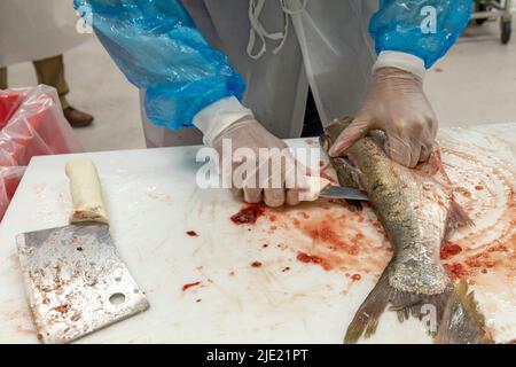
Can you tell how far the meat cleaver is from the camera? 4.0 feet
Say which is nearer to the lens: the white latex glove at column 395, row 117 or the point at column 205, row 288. The point at column 205, row 288
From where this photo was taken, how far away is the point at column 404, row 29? 4.8 feet
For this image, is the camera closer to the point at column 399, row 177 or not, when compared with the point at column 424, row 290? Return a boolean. False
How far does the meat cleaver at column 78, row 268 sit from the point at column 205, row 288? 0.6 feet
